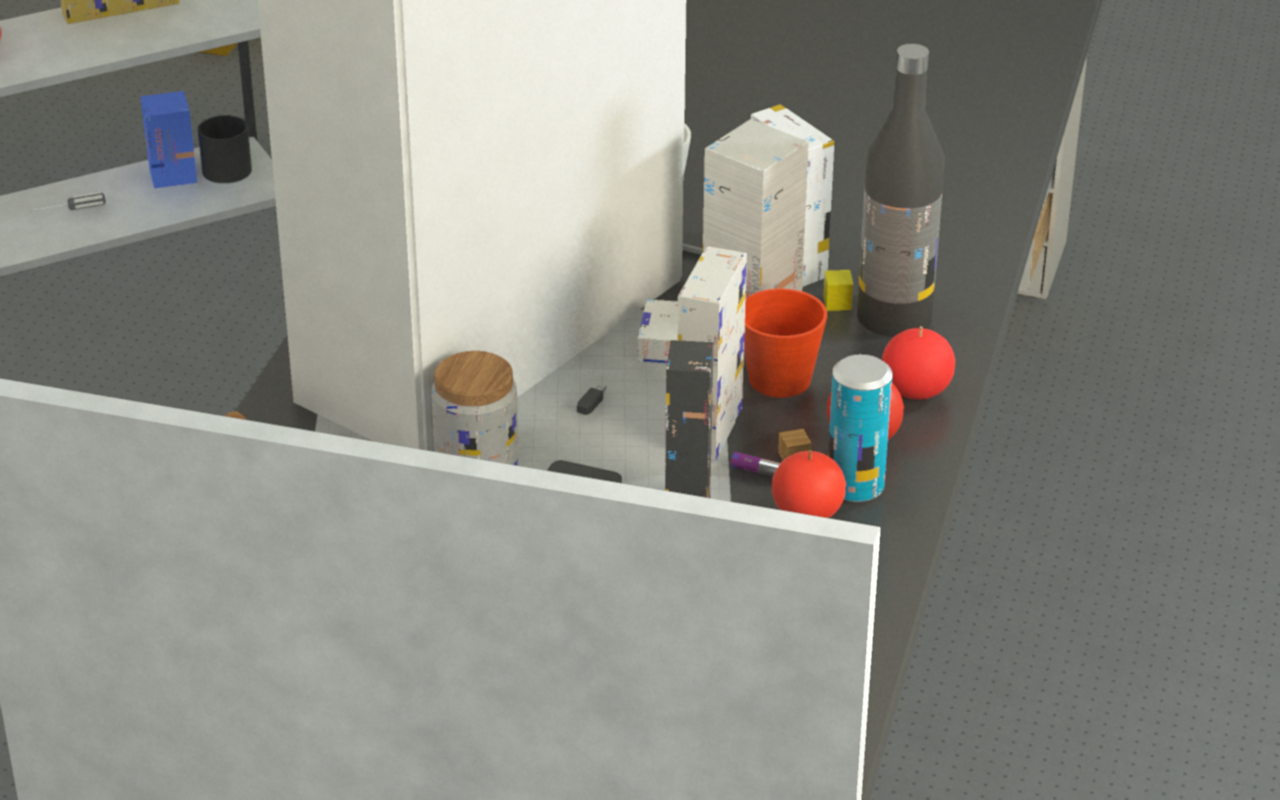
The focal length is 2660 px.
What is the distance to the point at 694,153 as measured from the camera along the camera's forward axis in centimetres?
295.7

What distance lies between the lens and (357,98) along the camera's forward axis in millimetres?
2295

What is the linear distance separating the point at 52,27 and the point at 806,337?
6.442ft

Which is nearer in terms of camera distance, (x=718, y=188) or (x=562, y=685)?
(x=562, y=685)

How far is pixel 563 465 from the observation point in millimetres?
2471

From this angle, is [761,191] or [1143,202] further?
[1143,202]

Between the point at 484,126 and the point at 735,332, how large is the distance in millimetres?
308

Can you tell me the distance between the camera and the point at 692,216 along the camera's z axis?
112.12 inches

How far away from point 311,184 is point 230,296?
1.703 metres

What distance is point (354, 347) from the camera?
2.464m

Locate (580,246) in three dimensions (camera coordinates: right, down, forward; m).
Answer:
(-0.058, -0.148, 2.568)

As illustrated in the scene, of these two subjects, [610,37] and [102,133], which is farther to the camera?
[102,133]

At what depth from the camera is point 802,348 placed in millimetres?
2535

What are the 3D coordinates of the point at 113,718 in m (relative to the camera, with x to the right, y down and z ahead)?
(-0.426, 0.258, 2.151)

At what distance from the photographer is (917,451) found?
250.4cm

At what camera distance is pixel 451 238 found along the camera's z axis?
239.0 centimetres

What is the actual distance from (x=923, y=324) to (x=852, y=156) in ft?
1.149
